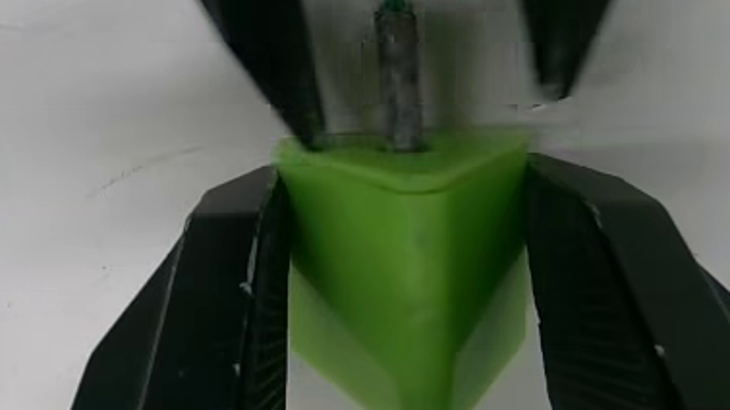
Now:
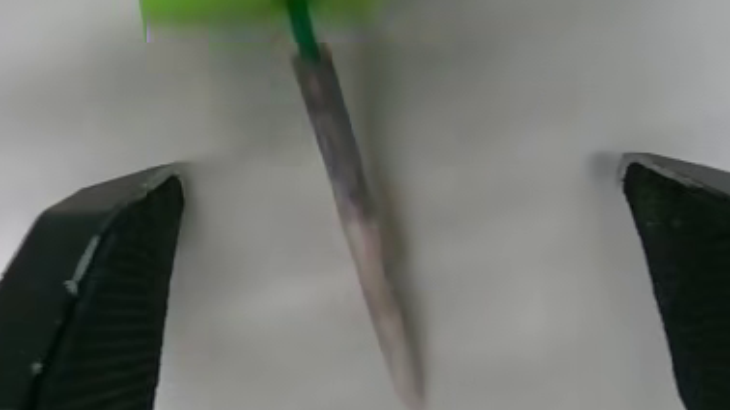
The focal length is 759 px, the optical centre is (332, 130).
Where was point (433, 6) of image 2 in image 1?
hidden
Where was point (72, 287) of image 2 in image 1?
on the gripper
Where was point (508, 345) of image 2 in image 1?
out of view
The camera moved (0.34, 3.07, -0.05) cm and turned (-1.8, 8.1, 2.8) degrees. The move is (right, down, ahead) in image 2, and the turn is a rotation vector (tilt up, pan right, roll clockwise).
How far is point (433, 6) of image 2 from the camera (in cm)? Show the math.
Match in image 1: hidden, so can't triangulate
Depth by eye ~ 10.6 cm
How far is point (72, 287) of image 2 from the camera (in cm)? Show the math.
Match in image 1: it moves with the camera, so can't triangulate
Depth by eye ~ 6.5 cm
